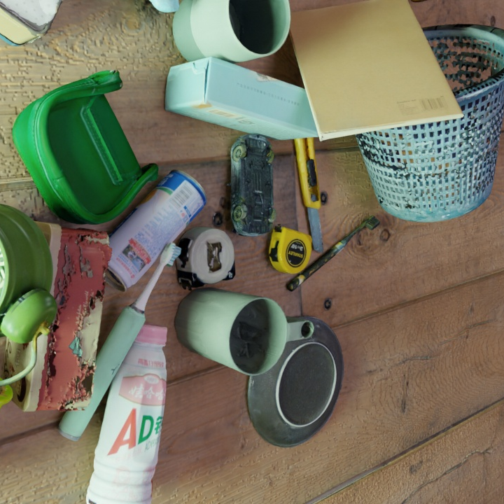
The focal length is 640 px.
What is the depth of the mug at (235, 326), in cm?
72.6
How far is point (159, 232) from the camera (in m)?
0.644
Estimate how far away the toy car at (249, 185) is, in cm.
75.7
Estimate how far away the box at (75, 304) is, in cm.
60.1
